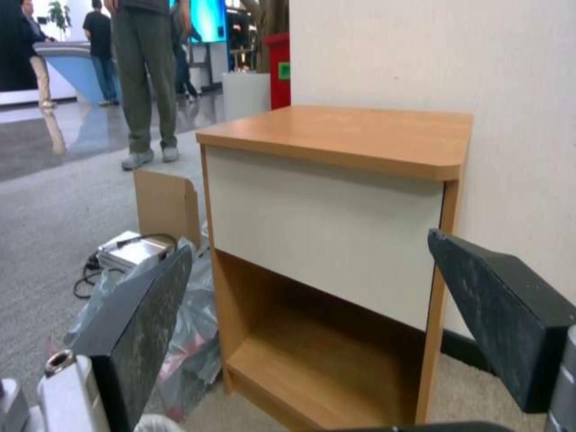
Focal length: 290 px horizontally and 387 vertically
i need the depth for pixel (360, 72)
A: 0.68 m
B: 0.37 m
A
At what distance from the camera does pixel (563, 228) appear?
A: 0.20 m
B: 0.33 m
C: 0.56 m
C
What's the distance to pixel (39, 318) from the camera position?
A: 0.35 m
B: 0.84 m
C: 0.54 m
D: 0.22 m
B
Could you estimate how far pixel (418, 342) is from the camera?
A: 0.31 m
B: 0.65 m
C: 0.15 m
B
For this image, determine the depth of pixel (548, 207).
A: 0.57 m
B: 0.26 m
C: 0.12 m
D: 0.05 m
A
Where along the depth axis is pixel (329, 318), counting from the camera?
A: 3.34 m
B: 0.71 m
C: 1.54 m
B
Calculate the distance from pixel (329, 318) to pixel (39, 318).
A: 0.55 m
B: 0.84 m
B
